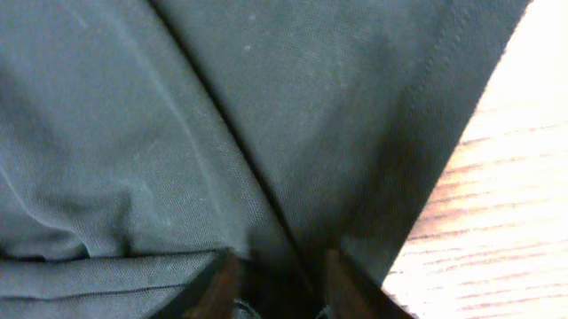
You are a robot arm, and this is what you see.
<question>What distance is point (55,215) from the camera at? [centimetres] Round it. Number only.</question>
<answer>13</answer>
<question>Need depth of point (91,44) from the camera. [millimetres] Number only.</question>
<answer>123</answer>
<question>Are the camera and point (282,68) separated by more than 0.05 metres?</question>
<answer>Yep.</answer>
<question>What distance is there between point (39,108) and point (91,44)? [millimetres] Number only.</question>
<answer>40</answer>
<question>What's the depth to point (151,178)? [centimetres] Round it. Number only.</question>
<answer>12</answer>
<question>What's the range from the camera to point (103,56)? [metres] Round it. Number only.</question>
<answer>0.12</answer>
